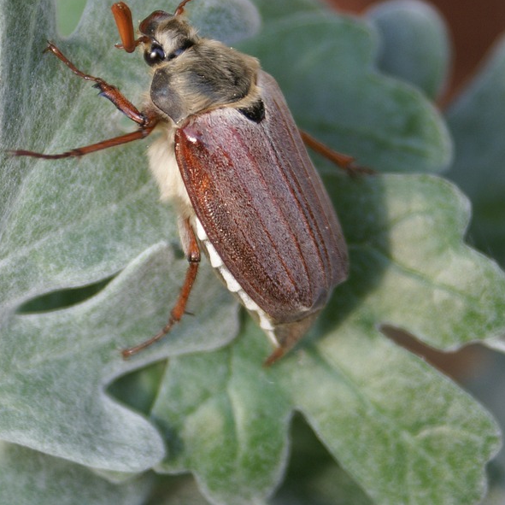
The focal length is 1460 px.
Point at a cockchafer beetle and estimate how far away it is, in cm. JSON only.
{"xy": [229, 171], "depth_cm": 11.7}
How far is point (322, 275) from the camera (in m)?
0.110
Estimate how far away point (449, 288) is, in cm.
10.8
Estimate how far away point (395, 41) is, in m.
0.129
